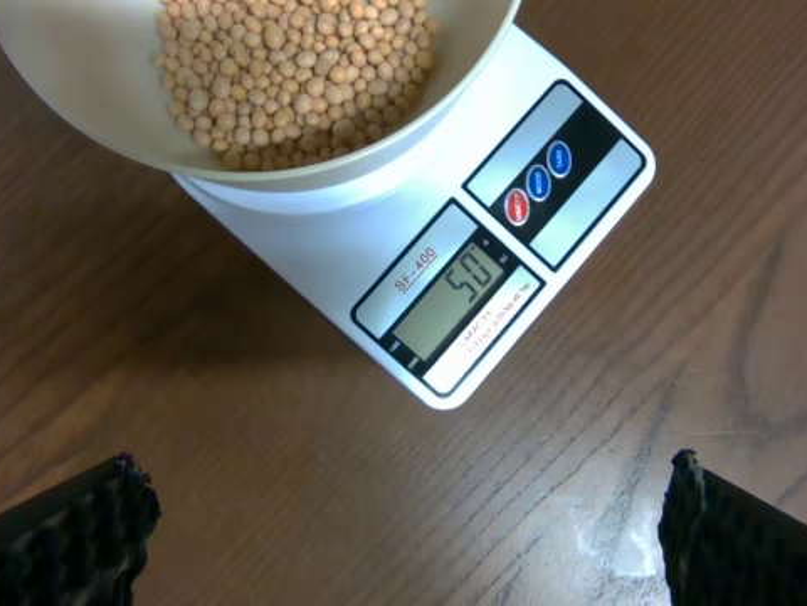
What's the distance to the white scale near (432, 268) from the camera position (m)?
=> 0.237 m
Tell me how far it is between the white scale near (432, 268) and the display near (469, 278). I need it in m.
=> 0.017 m
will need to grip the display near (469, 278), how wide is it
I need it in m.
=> 0.019 m
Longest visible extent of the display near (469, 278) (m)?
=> 0.052 m
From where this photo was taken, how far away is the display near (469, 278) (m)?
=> 0.238 m
